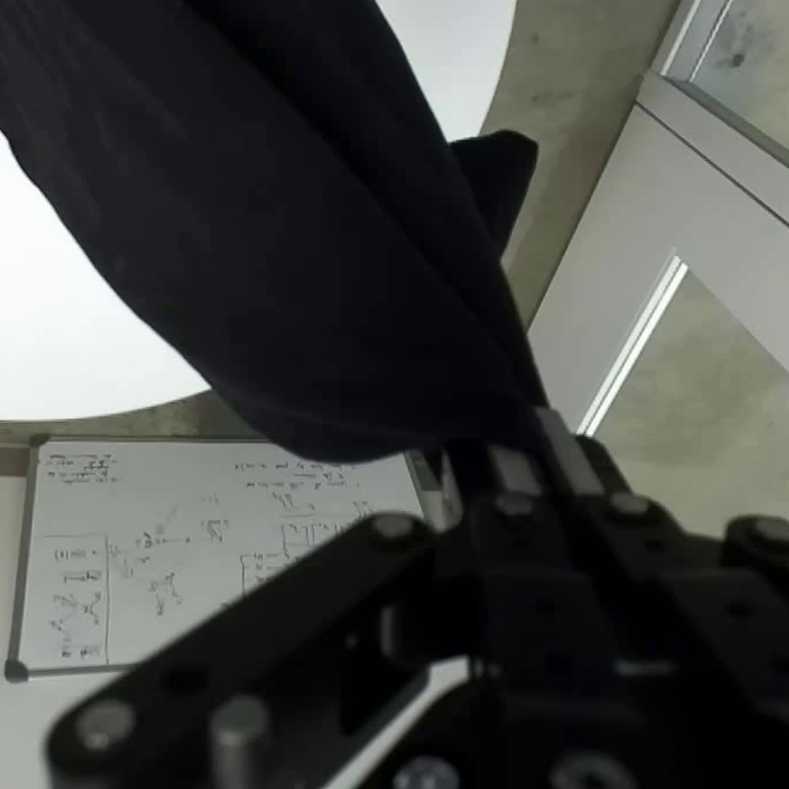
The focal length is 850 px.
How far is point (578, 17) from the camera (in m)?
1.53
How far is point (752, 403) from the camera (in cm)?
222.7
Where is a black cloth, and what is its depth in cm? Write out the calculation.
Pixel: (268, 211)
Edges: (94, 263), (407, 63)
Apparent span = sqrt((407 - 94)^2 + (263 - 63)^2) = 371 px
Physical span ≈ 7.6 cm
Distance = focal length * physical span / apparent span = 850 * 7.6 / 371 = 17.4 cm
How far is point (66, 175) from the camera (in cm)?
17.3
